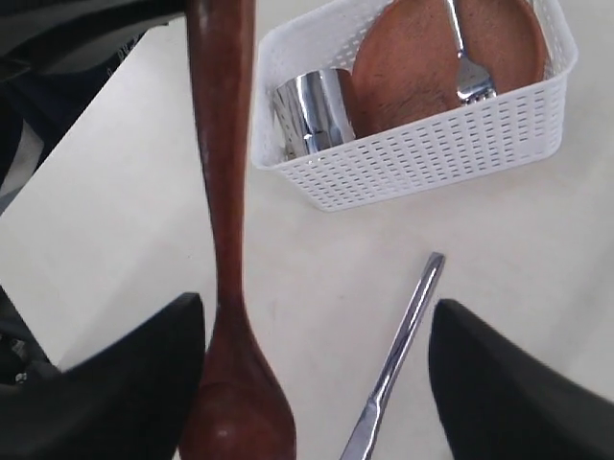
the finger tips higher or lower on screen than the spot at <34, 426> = higher
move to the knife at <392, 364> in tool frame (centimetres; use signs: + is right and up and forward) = +6, -14, +16
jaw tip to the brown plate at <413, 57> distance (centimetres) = 31
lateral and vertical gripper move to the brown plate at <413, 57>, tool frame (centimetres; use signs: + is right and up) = +9, +6
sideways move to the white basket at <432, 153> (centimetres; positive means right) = +9
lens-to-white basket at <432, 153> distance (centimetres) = 32
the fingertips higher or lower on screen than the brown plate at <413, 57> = lower
